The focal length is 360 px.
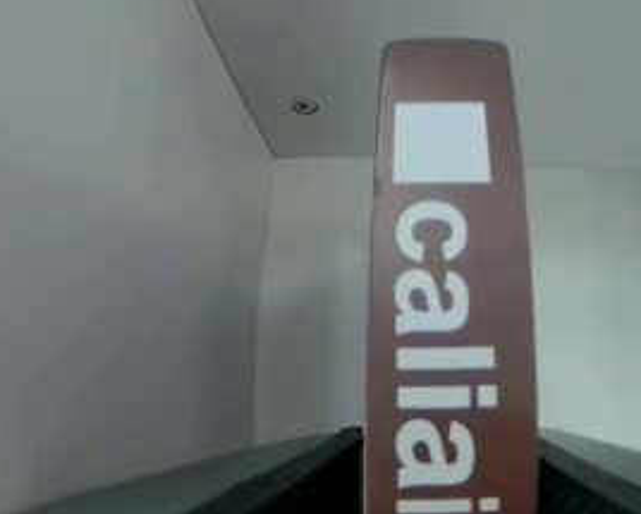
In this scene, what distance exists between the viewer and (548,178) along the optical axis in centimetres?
21.3

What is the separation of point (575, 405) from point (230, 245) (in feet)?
0.74

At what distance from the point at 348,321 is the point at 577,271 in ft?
0.51

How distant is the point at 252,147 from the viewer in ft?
0.71

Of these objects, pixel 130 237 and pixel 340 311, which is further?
pixel 340 311

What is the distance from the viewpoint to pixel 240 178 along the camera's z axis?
0.20 m

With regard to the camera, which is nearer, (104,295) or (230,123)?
(104,295)

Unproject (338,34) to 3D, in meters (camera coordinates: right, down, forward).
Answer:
(0.003, -0.097, 0.146)

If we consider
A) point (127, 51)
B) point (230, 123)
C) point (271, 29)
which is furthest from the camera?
point (230, 123)

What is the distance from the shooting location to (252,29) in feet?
0.49

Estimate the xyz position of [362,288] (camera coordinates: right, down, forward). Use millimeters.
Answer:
(25, 19, 223)

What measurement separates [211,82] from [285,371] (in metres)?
0.16

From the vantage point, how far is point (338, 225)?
9.24 inches

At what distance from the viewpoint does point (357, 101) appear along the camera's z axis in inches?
7.48

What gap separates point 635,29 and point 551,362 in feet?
0.63

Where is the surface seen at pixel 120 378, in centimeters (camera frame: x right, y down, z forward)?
(-6.4, 3.7, 11.1)

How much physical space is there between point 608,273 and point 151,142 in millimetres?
264

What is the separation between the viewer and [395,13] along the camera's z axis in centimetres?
12.9

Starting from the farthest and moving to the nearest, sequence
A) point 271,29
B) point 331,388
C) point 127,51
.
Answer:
1. point 331,388
2. point 271,29
3. point 127,51

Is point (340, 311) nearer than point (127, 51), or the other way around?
point (127, 51)

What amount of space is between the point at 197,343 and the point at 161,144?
82mm

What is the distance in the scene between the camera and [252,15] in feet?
0.47

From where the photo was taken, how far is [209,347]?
6.69 inches
